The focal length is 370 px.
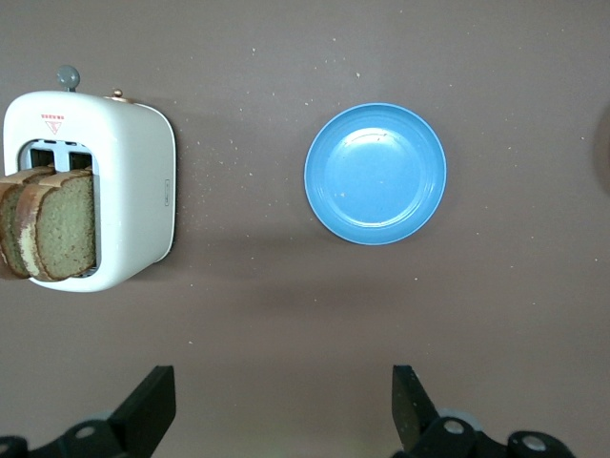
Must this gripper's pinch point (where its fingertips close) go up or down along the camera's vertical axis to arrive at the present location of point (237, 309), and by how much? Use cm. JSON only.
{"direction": "down", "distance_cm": 6.2}

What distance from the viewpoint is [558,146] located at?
526 mm

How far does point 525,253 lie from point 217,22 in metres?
0.561

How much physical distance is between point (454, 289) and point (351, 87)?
13.53 inches

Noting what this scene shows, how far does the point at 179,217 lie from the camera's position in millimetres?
565

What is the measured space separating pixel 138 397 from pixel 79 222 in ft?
1.093

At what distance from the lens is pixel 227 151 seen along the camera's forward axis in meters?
0.541

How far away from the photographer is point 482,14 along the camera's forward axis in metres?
0.492

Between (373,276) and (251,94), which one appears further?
(373,276)

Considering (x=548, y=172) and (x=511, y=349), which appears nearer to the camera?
(x=548, y=172)

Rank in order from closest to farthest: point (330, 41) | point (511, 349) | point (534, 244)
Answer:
point (330, 41)
point (534, 244)
point (511, 349)

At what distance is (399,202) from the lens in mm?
541

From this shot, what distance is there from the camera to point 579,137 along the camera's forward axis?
52.3 centimetres

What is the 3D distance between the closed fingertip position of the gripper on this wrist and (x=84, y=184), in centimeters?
34.1

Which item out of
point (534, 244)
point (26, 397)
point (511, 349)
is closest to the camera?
point (534, 244)

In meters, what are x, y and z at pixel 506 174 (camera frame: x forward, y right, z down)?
(0.537, 0.290, -0.086)

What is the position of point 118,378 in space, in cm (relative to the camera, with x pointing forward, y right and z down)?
(63.2, -32.7, 25.1)

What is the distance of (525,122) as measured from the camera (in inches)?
20.48

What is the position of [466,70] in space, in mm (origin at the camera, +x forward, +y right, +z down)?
(507, 219, -225)

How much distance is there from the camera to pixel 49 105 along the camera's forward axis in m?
0.377

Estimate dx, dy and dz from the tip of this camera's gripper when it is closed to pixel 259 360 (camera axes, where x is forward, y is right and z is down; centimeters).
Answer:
(45.1, -7.1, 15.0)

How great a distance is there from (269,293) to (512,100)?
0.455 metres

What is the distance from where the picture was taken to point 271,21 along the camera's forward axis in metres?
0.501

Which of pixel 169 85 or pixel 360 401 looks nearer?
pixel 169 85

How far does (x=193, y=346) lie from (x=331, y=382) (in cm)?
23.9

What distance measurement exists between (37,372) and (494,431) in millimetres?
796

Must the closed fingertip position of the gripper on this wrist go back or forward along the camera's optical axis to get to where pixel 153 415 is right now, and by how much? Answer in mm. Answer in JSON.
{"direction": "back", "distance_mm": 34}
